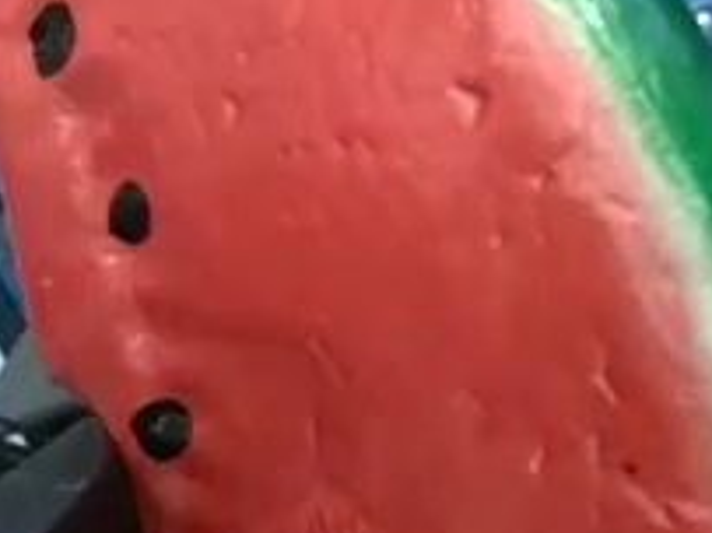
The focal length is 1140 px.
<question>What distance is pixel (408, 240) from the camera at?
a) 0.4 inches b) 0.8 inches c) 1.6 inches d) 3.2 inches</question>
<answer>d</answer>
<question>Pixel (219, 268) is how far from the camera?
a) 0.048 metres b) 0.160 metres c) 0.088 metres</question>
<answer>c</answer>
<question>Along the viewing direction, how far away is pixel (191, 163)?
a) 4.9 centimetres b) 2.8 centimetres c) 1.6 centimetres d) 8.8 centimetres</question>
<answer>d</answer>
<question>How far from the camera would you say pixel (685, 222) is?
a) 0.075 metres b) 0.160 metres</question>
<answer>a</answer>
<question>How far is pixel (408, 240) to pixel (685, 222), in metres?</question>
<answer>0.019 metres</answer>
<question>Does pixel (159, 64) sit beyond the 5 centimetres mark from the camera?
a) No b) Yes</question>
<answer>b</answer>
